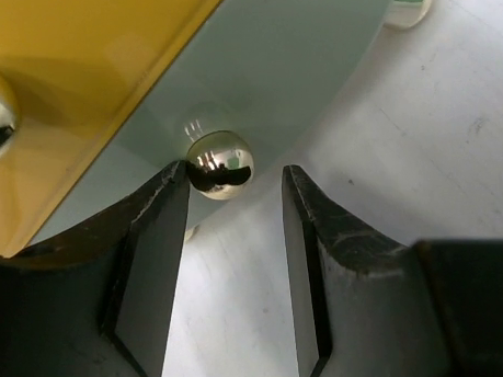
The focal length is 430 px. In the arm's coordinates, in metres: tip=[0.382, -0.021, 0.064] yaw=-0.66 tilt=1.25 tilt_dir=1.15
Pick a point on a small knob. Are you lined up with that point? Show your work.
Small knob: at (220, 163)
Spot straight below the gripper: (234, 174)
Error right in the image ≈ 0.009 m (measured in the arm's xy plane; from this camera angle, the point appears left of the landing spot)
Error up in the image ≈ 0.000 m
Image right, in the arm's axes = (cos(yaw), sin(yaw)) = (cos(-0.66), sin(-0.66)) = (0.790, -0.613)
Image up, in the arm's axes = (-sin(yaw), cos(yaw)) = (0.613, 0.790)
Move = error right × image right + error up × image up = 0.009 × (0.790, -0.613) + 0.000 × (0.613, 0.790) = (0.007, -0.006) m
Goal = tip + move = (0.382, -0.021) + (0.007, -0.006) = (0.389, -0.027) m
Length of the move = √(0.007² + (-0.006)²) = 0.009 m
Lined up (within 0.02 m)? 0.009 < 0.02, so yes
